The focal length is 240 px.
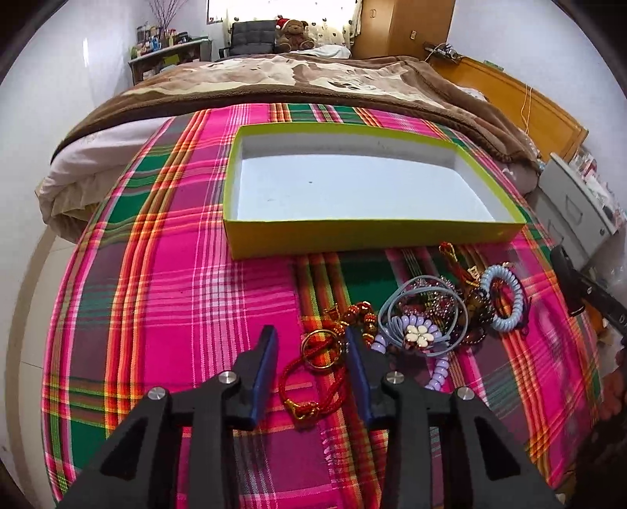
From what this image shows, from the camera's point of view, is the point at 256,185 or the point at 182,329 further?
the point at 256,185

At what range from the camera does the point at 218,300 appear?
0.13 metres

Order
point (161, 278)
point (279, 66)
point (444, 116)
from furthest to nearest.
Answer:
point (279, 66) > point (444, 116) > point (161, 278)

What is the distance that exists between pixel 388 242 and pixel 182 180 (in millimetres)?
192

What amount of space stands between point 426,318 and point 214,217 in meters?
0.17

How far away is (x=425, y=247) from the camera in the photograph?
17.5 centimetres

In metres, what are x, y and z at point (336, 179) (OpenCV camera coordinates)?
(0.025, -0.082, 0.209)

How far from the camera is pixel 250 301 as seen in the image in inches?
5.38

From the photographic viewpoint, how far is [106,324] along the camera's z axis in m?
0.11

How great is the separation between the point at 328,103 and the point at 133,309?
1.737 feet

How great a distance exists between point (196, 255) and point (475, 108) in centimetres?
118.9

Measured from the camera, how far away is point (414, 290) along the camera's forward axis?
134mm

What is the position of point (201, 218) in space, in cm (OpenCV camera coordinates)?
(-8.3, -3.9, 16.9)

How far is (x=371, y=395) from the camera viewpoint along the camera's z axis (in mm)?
70

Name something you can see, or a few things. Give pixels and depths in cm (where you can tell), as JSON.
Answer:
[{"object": "shallow yellow-green box", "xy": [368, 235], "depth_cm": 14.9}, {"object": "flower hair tie", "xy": [417, 337]}, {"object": "plaid cloth", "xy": [157, 294], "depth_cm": 13.1}, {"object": "gold ring", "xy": [318, 349]}, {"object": "light blue coil band", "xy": [504, 298]}]

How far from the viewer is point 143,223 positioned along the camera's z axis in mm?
162

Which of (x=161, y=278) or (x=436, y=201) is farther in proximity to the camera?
(x=436, y=201)

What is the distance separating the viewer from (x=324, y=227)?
0.448 feet
